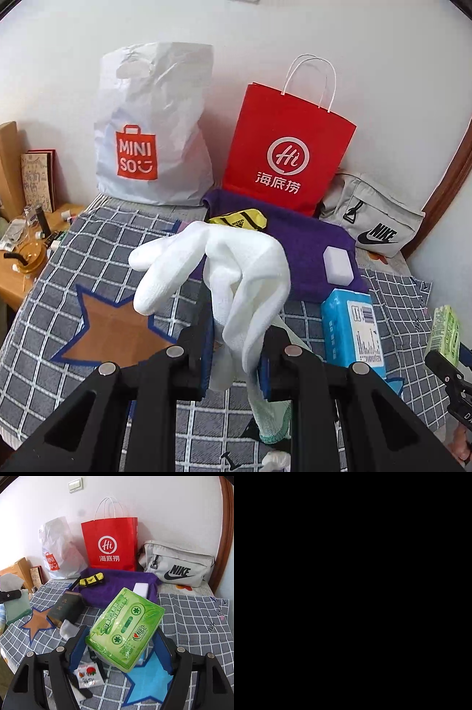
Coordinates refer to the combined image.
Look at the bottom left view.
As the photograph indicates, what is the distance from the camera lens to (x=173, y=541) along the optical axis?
469mm

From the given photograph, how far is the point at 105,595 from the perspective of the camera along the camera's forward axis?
1.392ft

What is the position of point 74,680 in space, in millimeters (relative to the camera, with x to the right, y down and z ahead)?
(-109, 216, 196)

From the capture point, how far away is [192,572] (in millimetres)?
391

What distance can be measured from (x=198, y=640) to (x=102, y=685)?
11.41 inches

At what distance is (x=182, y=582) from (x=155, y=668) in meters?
0.377

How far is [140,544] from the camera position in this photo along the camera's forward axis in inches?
20.37

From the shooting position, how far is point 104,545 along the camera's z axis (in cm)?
45.1

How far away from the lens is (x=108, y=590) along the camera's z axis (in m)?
0.449

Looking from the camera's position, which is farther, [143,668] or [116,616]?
[143,668]

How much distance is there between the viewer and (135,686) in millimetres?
181

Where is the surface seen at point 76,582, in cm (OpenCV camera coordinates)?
(-18.4, -4.8, 47.5)

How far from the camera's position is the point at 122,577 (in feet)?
1.651

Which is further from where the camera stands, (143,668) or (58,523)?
(58,523)

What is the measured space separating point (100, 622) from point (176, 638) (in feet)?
0.822

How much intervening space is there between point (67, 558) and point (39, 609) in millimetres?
264

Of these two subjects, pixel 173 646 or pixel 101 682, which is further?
pixel 101 682

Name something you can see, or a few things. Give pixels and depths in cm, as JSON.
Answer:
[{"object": "grey sock", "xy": [69, 629], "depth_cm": 26.8}, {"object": "dark box", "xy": [66, 607], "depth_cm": 31.3}, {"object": "green tissue pack", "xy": [125, 629], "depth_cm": 9.8}, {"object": "grey Nike pouch", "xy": [178, 564], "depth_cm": 39.9}]
